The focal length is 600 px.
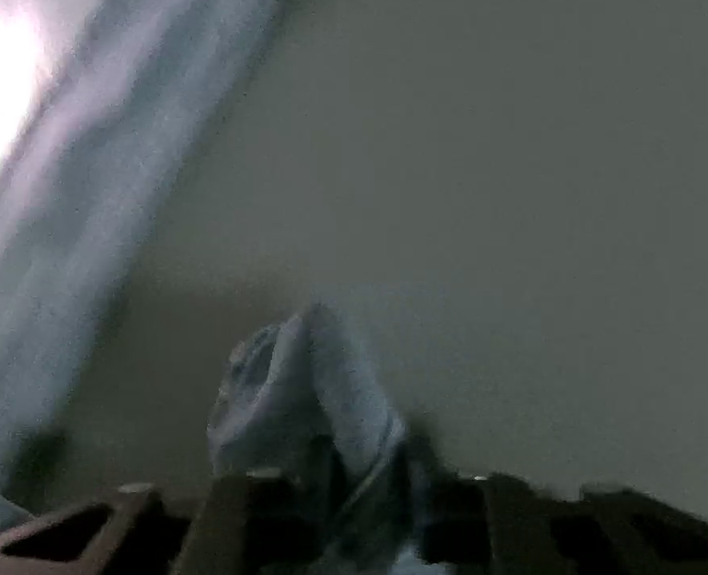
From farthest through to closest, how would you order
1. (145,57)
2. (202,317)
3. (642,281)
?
(145,57)
(202,317)
(642,281)

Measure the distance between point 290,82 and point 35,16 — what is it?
0.415m

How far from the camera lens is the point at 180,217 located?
300 millimetres

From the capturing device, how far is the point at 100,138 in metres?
0.374

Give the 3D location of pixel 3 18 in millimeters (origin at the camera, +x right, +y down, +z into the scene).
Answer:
(-367, -281, 497)

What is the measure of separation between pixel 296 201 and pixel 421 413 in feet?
0.378

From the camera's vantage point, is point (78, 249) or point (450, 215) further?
point (78, 249)

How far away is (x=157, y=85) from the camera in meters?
0.363

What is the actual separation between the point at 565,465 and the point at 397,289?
0.282ft

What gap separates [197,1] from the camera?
1.196 ft

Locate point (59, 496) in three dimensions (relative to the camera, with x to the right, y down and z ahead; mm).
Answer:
(-150, 105, 263)

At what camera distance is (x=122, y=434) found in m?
0.256

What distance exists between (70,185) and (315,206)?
21.8cm

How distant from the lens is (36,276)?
0.357m

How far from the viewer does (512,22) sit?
240mm

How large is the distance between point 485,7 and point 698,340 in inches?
7.18

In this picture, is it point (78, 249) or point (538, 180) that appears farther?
point (78, 249)

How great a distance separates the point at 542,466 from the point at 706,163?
11.3cm

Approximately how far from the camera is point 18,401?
0.311 meters

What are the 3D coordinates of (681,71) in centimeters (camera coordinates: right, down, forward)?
(12.1, -8.2, 18.8)

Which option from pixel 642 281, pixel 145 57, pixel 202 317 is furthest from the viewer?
pixel 145 57

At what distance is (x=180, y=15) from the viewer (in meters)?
0.375

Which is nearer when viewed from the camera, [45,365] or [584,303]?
[584,303]
